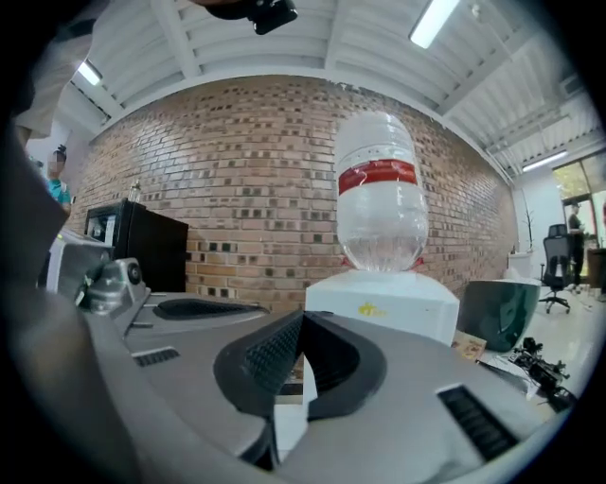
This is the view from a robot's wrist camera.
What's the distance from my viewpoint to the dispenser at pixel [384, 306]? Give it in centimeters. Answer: 20.9
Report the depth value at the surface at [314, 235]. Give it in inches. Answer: 28.7
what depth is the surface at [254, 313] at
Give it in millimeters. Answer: 102
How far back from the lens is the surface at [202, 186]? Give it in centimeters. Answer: 68.4
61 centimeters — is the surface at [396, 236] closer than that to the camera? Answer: yep
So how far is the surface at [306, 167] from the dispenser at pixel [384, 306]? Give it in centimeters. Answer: 76.1
